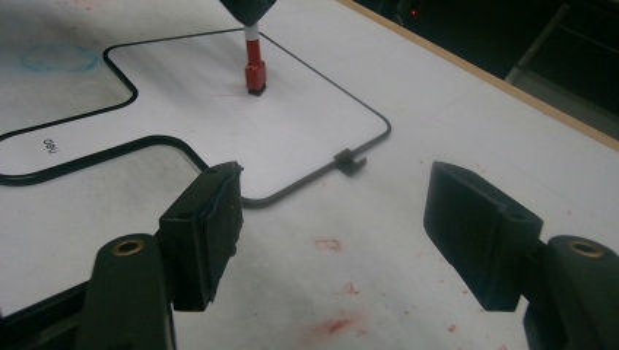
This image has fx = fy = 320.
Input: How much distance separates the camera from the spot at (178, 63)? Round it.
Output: roughly 0.27 m
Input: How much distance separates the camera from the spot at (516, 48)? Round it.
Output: roughly 1.40 m
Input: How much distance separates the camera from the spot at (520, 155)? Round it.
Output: roughly 0.29 m
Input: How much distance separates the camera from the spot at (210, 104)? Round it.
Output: roughly 0.24 m
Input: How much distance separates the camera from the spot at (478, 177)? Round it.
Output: roughly 0.09 m
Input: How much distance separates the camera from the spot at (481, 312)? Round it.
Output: roughly 0.17 m
